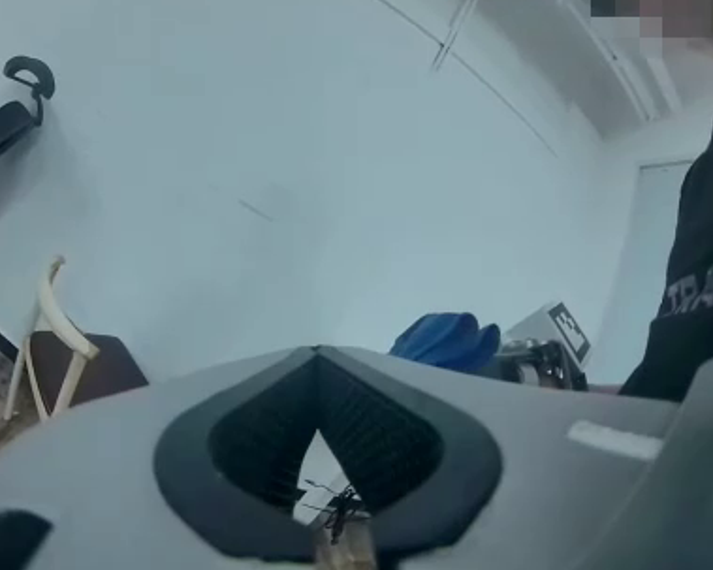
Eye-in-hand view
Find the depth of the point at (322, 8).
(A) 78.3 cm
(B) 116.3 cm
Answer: A
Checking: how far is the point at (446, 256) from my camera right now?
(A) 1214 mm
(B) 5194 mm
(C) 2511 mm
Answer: A
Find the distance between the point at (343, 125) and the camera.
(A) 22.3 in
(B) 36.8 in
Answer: B
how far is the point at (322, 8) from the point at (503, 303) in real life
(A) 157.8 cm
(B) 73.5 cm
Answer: A
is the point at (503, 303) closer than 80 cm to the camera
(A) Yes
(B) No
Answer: B
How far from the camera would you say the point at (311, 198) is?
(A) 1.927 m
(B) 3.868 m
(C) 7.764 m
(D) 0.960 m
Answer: D
